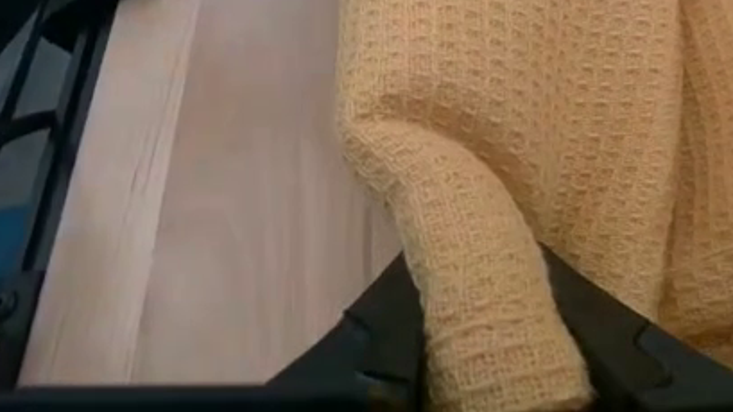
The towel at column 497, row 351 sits 4.1 cm from the gripper's fingertips.
